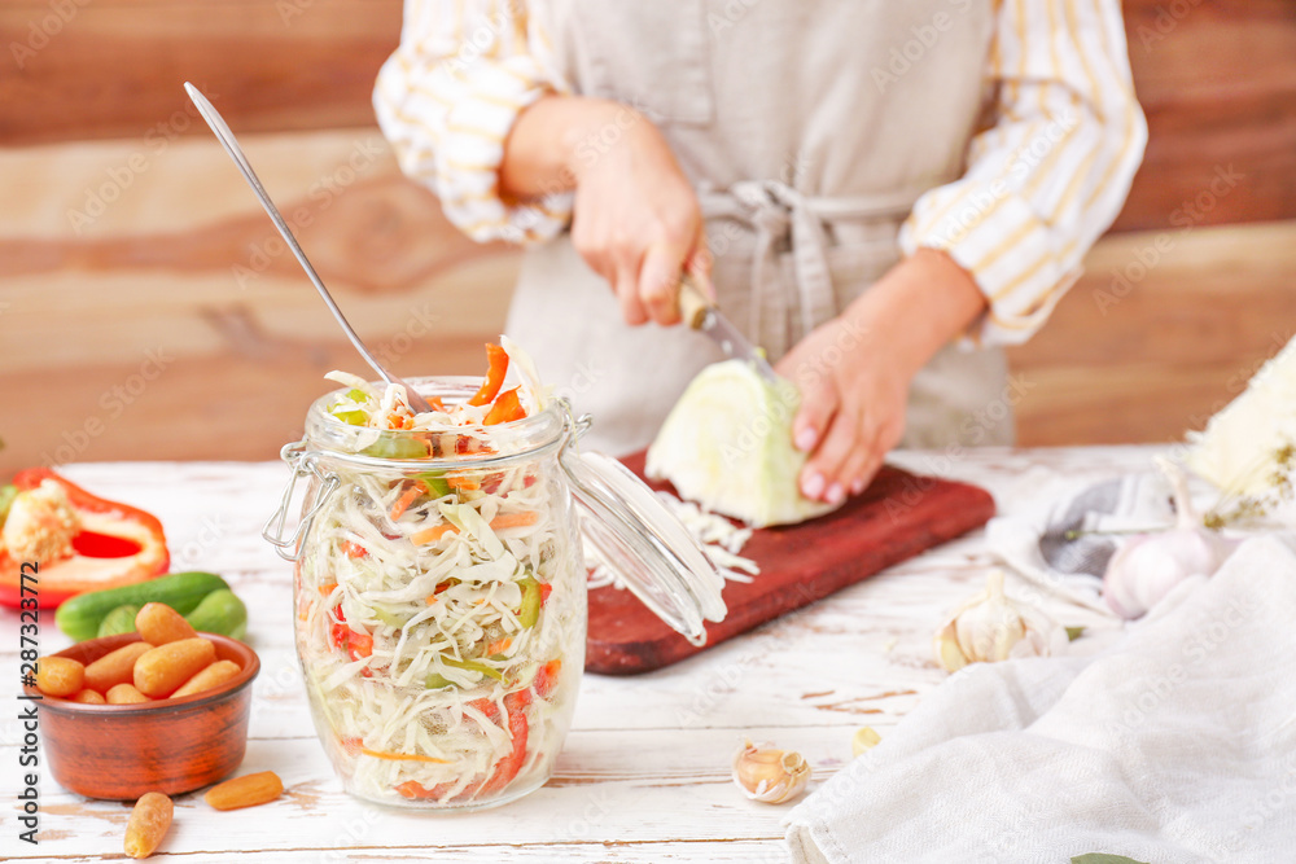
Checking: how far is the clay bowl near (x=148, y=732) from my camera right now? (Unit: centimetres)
It's roughly 83.5 cm from the lens.

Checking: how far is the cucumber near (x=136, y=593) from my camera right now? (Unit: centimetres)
It's roughly 99.7 cm from the lens.

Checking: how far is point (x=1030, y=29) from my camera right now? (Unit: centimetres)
It's roughly 143.3 cm from the lens.

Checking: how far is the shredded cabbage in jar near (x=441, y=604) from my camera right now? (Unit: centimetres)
It's roughly 80.4 cm from the lens.

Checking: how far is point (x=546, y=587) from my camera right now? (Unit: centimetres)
It's roughly 83.7 cm from the lens.

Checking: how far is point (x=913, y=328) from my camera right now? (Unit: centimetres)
It's roughly 135.7 cm from the lens.

